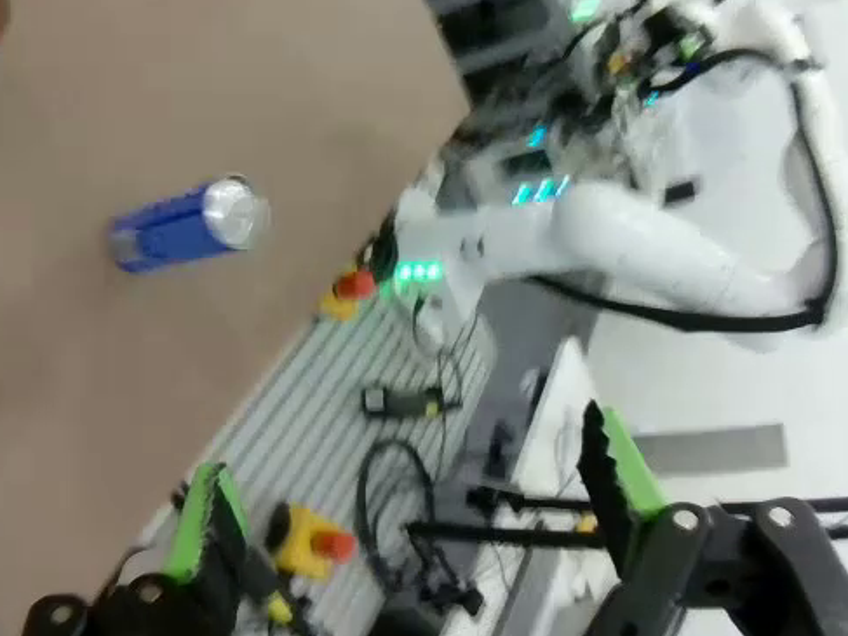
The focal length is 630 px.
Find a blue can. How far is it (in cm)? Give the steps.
Position in the image: (190, 222)
Opposite edges: (177, 195), (200, 258)
Span in pixels = sqrt((200 - 177)^2 + (258 - 195)^2) = 67 px
Real span ≈ 4.6 cm
Depth = focal length * real span / span in pixels = 630 * 4.6 / 67 = 43.3 cm
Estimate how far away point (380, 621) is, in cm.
91.6
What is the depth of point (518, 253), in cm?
89.3
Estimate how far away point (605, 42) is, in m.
2.330
